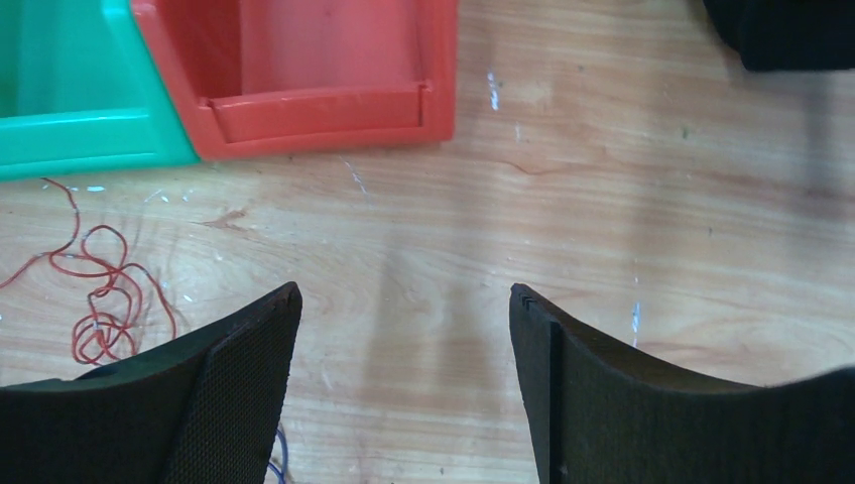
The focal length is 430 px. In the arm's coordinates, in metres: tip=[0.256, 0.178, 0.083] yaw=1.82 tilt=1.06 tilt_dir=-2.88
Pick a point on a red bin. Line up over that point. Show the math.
Red bin: at (323, 61)
Where the gripper would land: (413, 305)
Gap right in the image ≈ -0.051 m
Gap up in the image ≈ 0.133 m
Image right, in the arm's axes = (cos(yaw), sin(yaw)) = (cos(1.82), sin(1.82)) = (-0.247, 0.969)
Image up, in the arm's axes = (-sin(yaw), cos(yaw)) = (-0.969, -0.247)
Move = gap right · image right + gap up · image up = -0.051 · (-0.247, 0.969) + 0.133 · (-0.969, -0.247) = (-0.116, -0.082) m
Target = tip + move = (0.256, 0.178) + (-0.116, -0.082) = (0.140, 0.096) m
Distance to move = √((-0.116)² + (-0.082)²) = 0.142 m
Lined up to begin with (within 0.02 m)? 0.142 ≥ 0.02, so no
